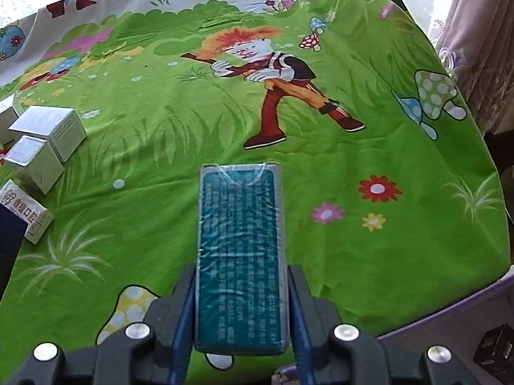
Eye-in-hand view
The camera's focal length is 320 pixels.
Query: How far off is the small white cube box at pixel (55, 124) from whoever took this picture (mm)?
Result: 254mm.
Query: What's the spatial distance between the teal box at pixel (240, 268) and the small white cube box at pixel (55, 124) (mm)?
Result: 249mm.
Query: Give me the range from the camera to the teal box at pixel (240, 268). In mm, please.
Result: 101mm.
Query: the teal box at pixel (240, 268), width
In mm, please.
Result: 29mm.
